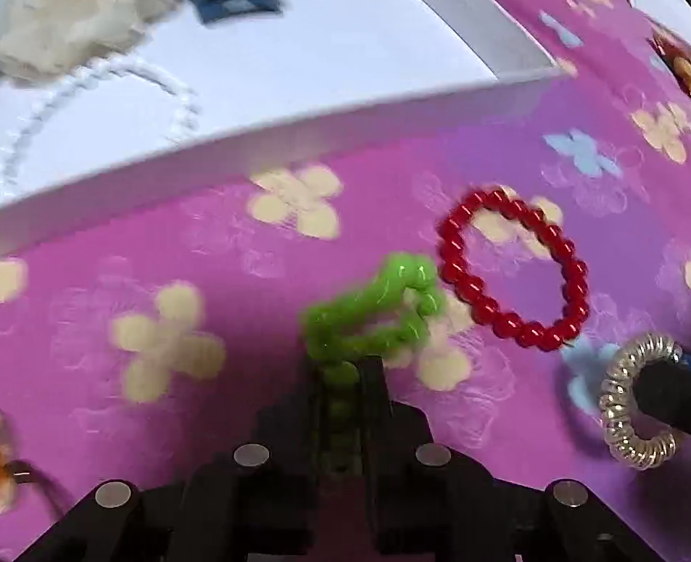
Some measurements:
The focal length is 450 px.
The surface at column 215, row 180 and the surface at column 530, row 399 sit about 137 mm from each other.
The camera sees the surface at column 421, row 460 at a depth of 79 mm.
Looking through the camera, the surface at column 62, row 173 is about 155 mm away.
